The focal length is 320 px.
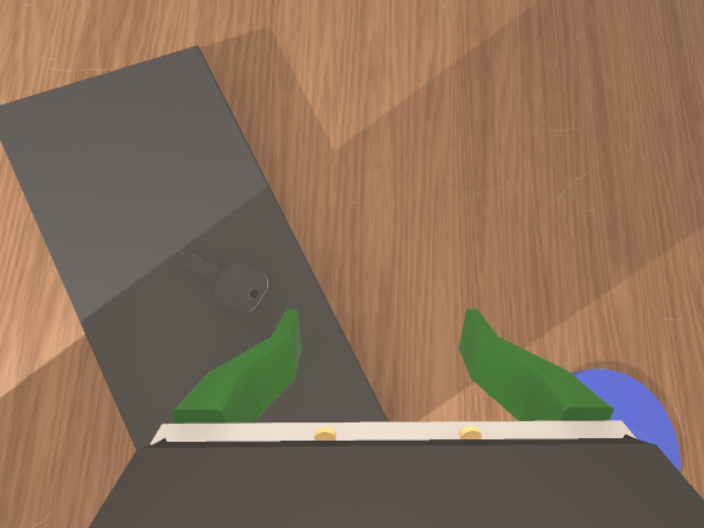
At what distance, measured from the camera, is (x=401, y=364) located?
16.7 cm

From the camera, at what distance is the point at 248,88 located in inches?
7.01

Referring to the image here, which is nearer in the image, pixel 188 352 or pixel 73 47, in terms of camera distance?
pixel 188 352

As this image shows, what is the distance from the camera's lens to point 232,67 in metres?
0.18

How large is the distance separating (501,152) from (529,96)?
46mm

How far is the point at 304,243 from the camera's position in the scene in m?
0.17

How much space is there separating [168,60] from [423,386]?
0.20 metres

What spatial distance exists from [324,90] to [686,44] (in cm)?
27.3

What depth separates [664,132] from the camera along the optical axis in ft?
0.69

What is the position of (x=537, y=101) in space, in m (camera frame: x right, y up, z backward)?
(0.120, 0.105, -0.201)

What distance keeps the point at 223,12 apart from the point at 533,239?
0.731 ft

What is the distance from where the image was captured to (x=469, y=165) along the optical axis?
0.617 ft

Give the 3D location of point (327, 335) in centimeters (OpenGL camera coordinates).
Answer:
(-1.1, -3.2, -14.2)

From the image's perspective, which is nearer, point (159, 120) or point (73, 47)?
point (159, 120)

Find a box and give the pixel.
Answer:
(155, 199)

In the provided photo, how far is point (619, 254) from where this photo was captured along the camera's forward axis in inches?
7.56

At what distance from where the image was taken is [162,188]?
143 mm
